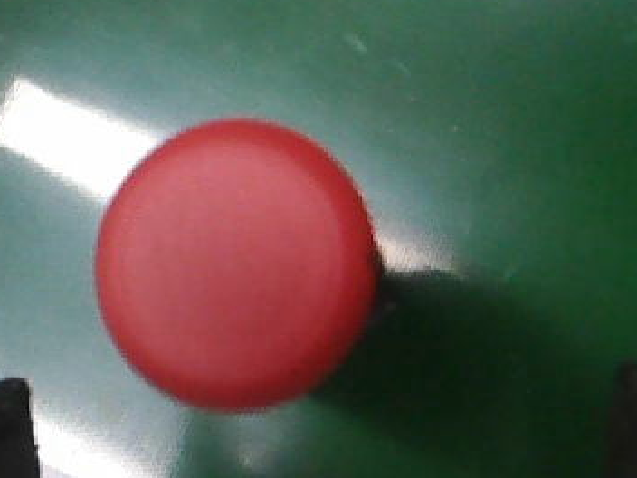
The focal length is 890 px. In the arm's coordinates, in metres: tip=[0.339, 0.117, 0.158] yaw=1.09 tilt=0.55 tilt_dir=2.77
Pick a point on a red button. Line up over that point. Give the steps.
Red button: pixel (237, 265)
Spot straight below the gripper: (363, 412)
Gap right in the image ≈ -0.007 m
Gap up in the image ≈ 0.020 m
Image right, in the arm's axes = (cos(yaw), sin(yaw)) = (cos(1.09), sin(1.09)) = (0.462, 0.887)
Image up, in the arm's axes = (-sin(yaw), cos(yaw)) = (-0.887, 0.462)
Move = gap right * image right + gap up * image up = -0.007 * (0.462, 0.887) + 0.020 * (-0.887, 0.462) = (-0.021, 0.003) m
New position = tip + move = (0.339, 0.117) + (-0.021, 0.003) = (0.318, 0.120) m
Distance to move = sqrt((-0.021)^2 + 0.003^2) = 0.021 m
Already lined up (within 0.02 m)? 0.021 >= 0.02, so no
